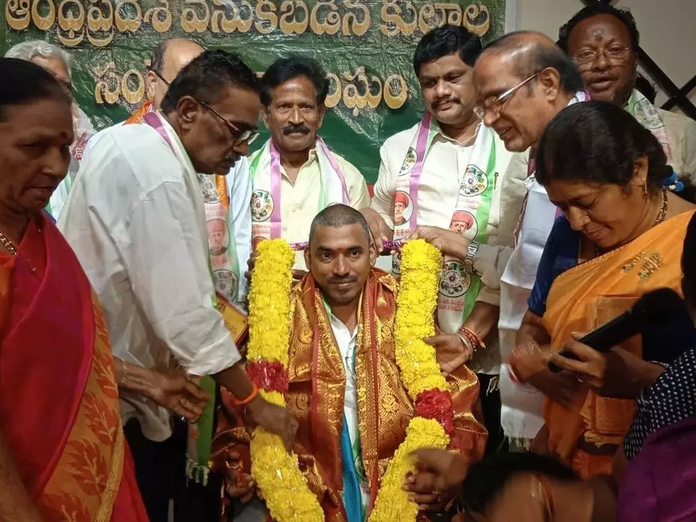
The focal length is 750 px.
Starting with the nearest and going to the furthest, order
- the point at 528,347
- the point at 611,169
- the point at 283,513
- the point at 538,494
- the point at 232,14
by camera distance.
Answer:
1. the point at 538,494
2. the point at 611,169
3. the point at 528,347
4. the point at 283,513
5. the point at 232,14

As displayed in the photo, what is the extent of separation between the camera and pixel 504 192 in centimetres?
305

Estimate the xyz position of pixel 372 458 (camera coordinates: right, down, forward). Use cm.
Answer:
(10, 78, 297)

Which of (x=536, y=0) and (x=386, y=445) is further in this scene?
(x=536, y=0)

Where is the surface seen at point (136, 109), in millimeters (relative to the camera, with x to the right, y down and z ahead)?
(-1257, -905, 4522)

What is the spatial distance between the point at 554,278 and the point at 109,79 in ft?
10.9

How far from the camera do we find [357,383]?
121 inches

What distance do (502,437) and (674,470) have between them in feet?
7.16

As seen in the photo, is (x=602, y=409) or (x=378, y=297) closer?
(x=602, y=409)

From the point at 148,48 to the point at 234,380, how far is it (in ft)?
9.40

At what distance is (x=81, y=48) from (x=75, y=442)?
135 inches

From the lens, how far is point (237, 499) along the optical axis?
2983mm

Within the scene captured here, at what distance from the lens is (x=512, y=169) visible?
301 cm

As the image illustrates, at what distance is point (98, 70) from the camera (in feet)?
14.7

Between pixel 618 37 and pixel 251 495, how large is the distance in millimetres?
2430

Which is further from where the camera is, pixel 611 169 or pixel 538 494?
pixel 611 169

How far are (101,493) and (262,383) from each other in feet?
4.12

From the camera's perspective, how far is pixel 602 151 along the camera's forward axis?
5.54ft

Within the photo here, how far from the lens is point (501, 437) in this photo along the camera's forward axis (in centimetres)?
330

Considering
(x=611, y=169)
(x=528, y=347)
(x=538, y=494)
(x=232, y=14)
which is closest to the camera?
(x=538, y=494)

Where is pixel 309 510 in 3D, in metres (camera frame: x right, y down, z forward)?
(-0.14, 0.92, 2.77)

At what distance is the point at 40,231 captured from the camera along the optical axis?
1.68m

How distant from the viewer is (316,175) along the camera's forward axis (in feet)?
12.2
